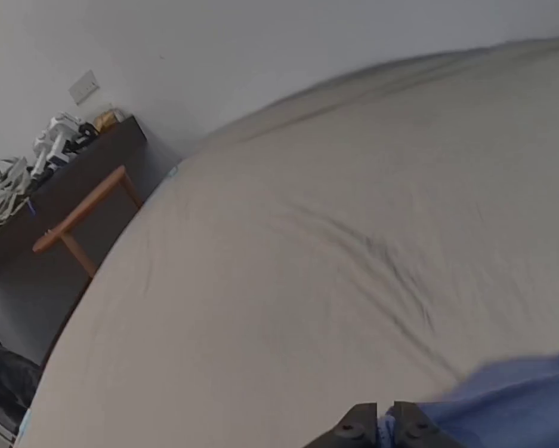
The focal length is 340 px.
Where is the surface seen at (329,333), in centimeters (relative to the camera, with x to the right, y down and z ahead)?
(4.7, 10.9, 32.3)

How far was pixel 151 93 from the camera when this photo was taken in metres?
1.381

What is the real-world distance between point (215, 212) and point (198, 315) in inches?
11.34

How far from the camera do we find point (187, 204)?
83.7 centimetres

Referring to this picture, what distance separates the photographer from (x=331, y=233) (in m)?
0.456

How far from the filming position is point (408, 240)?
0.375m

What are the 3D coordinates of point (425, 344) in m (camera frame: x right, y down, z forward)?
(0.122, 0.104, 0.260)

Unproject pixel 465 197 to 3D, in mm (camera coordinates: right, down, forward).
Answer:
(235, -39, 388)

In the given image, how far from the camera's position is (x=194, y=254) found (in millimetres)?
604

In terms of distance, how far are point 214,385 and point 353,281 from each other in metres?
0.193

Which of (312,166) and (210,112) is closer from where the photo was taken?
(312,166)

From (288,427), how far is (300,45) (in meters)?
1.237

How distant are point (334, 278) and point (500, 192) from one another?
24.1 cm

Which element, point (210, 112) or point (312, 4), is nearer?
point (312, 4)

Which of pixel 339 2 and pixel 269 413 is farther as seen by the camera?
pixel 339 2

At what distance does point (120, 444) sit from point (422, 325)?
0.385m

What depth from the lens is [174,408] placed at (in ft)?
1.129

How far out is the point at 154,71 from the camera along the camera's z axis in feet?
4.344

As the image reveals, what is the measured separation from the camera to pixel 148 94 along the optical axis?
1388 mm

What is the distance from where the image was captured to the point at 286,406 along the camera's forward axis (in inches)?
11.04

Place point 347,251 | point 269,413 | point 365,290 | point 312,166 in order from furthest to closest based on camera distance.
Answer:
point 312,166 → point 347,251 → point 365,290 → point 269,413

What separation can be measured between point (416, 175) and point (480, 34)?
955 millimetres

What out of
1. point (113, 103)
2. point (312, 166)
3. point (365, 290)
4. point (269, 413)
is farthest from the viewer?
point (113, 103)
